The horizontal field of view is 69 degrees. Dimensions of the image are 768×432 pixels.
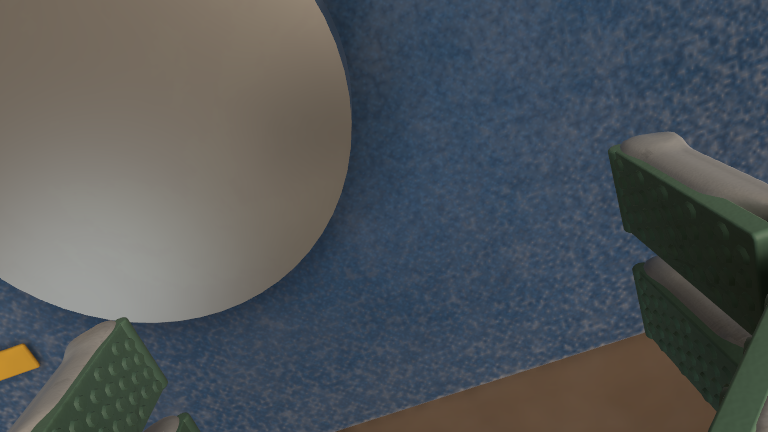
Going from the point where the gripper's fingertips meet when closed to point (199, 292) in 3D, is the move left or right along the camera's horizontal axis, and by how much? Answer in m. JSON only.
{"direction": "left", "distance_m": 0.093}

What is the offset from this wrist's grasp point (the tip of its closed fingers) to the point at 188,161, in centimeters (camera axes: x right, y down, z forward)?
(-8.9, -5.0, 11.6)

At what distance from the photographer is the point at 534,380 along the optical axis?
38.1cm

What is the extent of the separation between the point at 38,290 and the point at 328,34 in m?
0.185

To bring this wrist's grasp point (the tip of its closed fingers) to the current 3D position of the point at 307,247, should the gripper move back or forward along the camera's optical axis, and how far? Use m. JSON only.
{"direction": "forward", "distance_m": 0.135}

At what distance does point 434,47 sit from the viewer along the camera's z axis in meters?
0.279

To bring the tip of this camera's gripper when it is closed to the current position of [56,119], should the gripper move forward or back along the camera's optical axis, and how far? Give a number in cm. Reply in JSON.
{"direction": "forward", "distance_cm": 10.6}

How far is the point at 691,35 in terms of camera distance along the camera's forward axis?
283mm

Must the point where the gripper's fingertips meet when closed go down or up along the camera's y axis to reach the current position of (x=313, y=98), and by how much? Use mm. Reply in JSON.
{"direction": "up", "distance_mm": 76}

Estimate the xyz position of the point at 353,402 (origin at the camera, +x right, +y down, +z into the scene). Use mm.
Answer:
(-20, 120, 363)

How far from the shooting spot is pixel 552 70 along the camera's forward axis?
28.6 centimetres

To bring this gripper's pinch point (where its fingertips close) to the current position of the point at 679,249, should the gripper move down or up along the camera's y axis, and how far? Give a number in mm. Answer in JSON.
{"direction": "up", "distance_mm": 20}

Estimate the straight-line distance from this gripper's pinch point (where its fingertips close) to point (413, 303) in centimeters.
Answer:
20.5

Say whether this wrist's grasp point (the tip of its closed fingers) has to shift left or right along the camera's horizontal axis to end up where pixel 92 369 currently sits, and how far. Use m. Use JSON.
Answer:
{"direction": "left", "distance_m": 0.061}

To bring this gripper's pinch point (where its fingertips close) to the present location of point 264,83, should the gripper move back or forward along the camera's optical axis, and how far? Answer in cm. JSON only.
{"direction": "forward", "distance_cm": 10.4}

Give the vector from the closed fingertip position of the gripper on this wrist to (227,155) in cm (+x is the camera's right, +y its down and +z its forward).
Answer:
(-7.2, -5.2, 11.6)

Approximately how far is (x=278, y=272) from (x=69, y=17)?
0.139 meters

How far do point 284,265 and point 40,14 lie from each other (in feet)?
0.475

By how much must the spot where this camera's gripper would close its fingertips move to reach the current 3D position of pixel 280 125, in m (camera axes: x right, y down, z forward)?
(-0.048, -0.065, 0.112)

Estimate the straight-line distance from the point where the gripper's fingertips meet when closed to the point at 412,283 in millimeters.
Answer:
198
